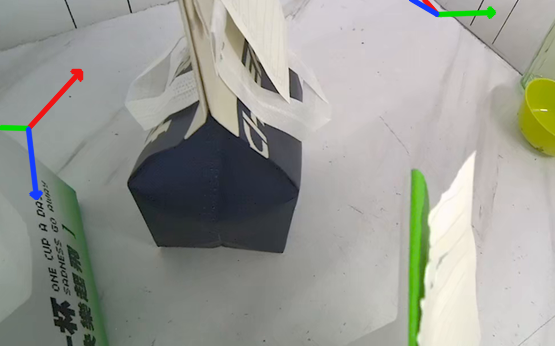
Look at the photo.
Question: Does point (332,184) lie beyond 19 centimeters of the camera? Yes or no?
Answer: yes

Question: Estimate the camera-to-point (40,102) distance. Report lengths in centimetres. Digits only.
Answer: 42.1

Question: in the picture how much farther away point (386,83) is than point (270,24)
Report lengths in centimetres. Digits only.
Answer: 24.0

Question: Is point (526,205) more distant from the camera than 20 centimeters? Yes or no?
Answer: yes

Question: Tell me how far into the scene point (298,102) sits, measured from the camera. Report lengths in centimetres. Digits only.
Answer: 26.8

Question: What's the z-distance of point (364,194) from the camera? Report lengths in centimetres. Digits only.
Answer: 39.6

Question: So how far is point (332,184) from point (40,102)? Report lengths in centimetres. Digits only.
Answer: 26.3

